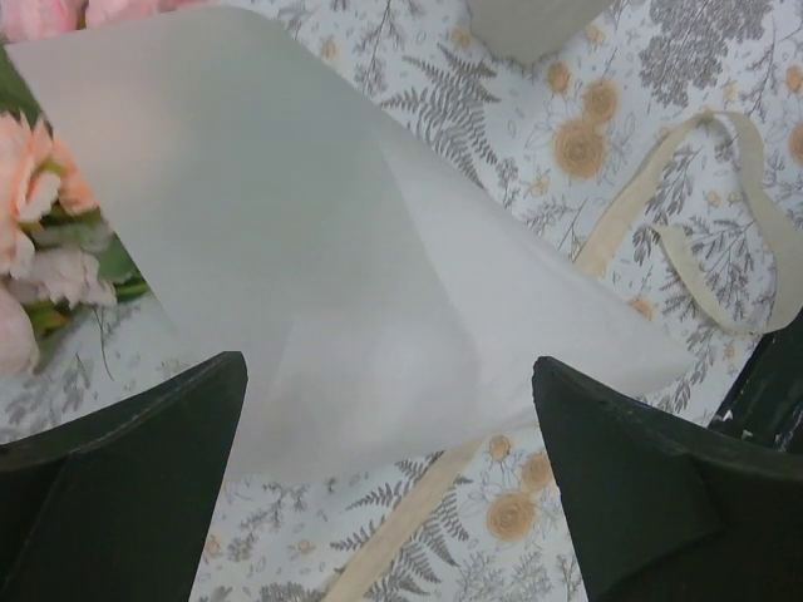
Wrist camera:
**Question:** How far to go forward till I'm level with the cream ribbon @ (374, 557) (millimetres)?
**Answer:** 6 mm

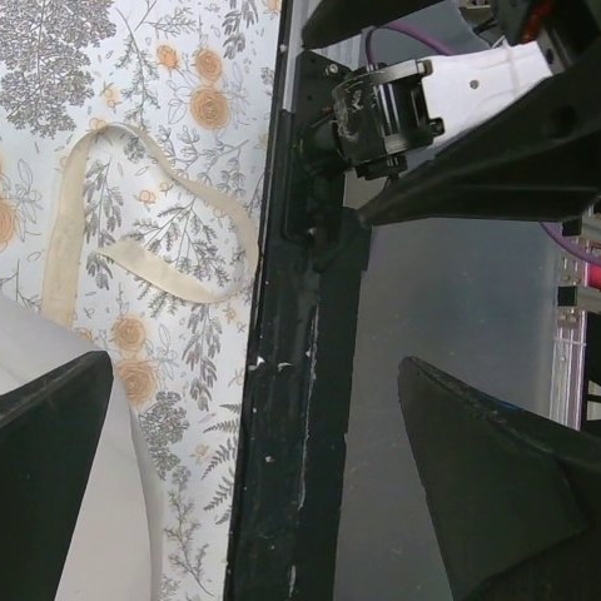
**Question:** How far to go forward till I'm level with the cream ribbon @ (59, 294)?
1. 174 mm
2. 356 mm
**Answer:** 1.

